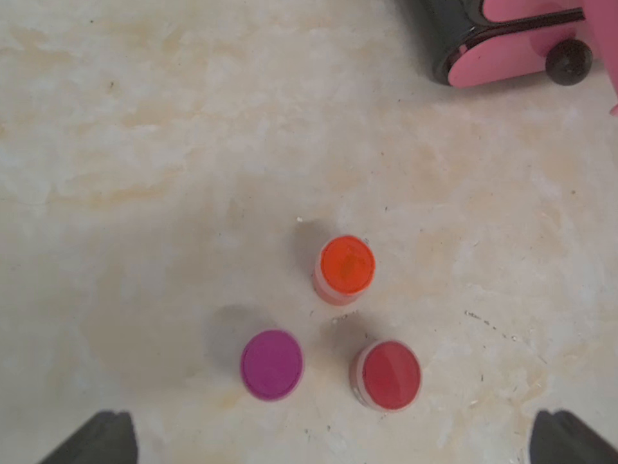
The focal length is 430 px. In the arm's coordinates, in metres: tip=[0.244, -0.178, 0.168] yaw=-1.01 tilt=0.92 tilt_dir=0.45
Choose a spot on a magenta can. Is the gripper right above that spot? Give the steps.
Magenta can: pixel (270, 364)
Spot straight below the gripper: (275, 404)
Error right in the image ≈ -0.005 m
Error up in the image ≈ 0.017 m
Image right, in the arm's axes = (cos(yaw), sin(yaw)) = (cos(-1.01), sin(-1.01)) = (0.532, -0.847)
Image up, in the arm's axes = (-sin(yaw), cos(yaw)) = (0.847, 0.532)
Move = error right × image right + error up × image up = -0.005 × (0.532, -0.847) + 0.017 × (0.847, 0.532) = (0.012, 0.013) m
New position = tip + move = (0.244, -0.178) + (0.012, 0.013) = (0.256, -0.165) m
Distance to move = √(0.012² + 0.013²) = 0.018 m
Lined up (within 0.02 m)? 0.018 < 0.02, so yes
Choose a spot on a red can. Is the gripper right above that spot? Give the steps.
Red can: pixel (385, 374)
Spot straight below the gripper: (275, 404)
Error right in the image ≈ 0.052 m
Error up in the image ≈ 0.013 m
Image right, in the arm's axes = (cos(yaw), sin(yaw)) = (cos(-1.01), sin(-1.01)) = (0.532, -0.847)
Image up, in the arm's axes = (-sin(yaw), cos(yaw)) = (0.847, 0.532)
Move = error right × image right + error up × image up = 0.052 × (0.532, -0.847) + 0.013 × (0.847, 0.532) = (0.039, -0.037) m
New position = tip + move = (0.244, -0.178) + (0.039, -0.037) = (0.283, -0.215) m
Distance to move = √(0.039² + (-0.037)²) = 0.054 m
Lined up (within 0.02 m)? 0.054 ≥ 0.02, so no
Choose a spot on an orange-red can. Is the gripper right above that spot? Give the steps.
Orange-red can: pixel (346, 269)
Spot straight below the gripper: (275, 404)
Error right in the image ≈ 0.034 m
Error up in the image ≈ 0.062 m
Image right, in the arm's axes = (cos(yaw), sin(yaw)) = (cos(-1.01), sin(-1.01)) = (0.532, -0.847)
Image up, in the arm's axes = (-sin(yaw), cos(yaw)) = (0.847, 0.532)
Move = error right × image right + error up × image up = 0.034 × (0.532, -0.847) + 0.062 × (0.847, 0.532) = (0.071, 0.004) m
New position = tip + move = (0.244, -0.178) + (0.071, 0.004) = (0.315, -0.174) m
Distance to move = √(0.071² + 0.004²) = 0.071 m
Lined up (within 0.02 m)? 0.071 ≥ 0.02, so no
